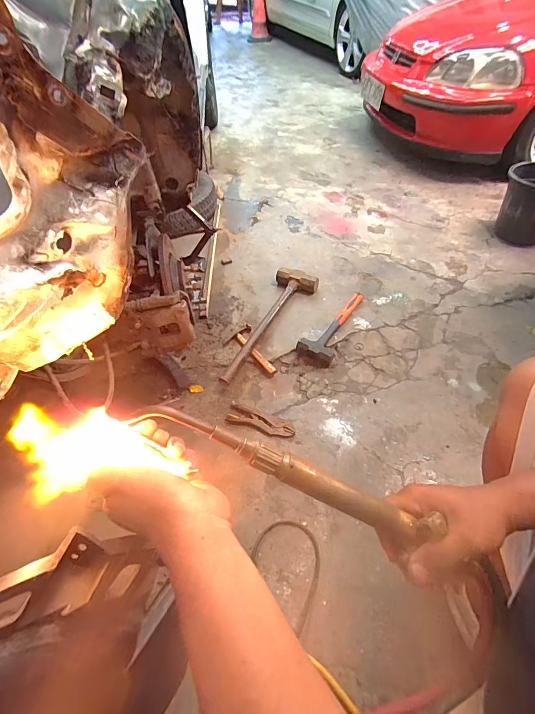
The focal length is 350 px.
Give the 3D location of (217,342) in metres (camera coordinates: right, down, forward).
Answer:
(-0.176, -0.054, 1.247)

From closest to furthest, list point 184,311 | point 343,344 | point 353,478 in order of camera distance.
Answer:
point 184,311 < point 353,478 < point 343,344

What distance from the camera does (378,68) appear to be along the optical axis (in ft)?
6.842

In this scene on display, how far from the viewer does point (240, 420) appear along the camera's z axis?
101.8 centimetres

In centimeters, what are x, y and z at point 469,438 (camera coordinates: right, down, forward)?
(54.0, 21.6, 94.7)

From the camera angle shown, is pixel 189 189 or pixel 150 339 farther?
pixel 189 189

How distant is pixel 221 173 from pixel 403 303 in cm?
136.8

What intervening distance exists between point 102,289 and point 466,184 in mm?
2232

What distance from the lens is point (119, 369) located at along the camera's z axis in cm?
114.5

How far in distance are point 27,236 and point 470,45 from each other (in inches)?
104.73

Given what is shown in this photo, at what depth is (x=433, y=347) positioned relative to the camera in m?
1.202

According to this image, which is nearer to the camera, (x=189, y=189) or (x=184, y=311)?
(x=184, y=311)

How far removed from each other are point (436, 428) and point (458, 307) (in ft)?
1.895

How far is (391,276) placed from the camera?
1.460 meters

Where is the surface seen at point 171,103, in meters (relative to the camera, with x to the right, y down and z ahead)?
(-0.242, -0.642, 0.863)

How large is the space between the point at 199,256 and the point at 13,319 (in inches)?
50.33

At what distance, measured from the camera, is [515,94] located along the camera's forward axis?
180.3 cm

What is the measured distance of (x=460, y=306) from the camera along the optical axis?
1327 mm

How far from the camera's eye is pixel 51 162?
11.88 inches

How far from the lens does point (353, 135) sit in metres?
2.397

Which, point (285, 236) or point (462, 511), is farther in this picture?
point (285, 236)

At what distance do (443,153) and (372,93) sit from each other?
60.8 cm

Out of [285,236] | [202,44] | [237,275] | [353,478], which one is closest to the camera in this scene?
[353,478]
